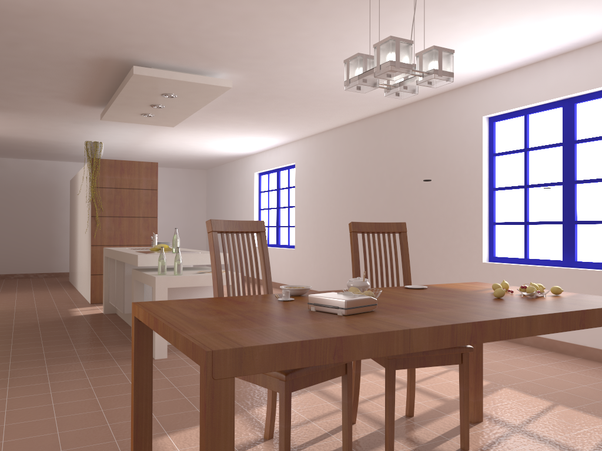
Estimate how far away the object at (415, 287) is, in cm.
249.2
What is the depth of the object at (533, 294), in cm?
215.7
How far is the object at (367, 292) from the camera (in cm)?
202.9
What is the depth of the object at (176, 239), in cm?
488.1
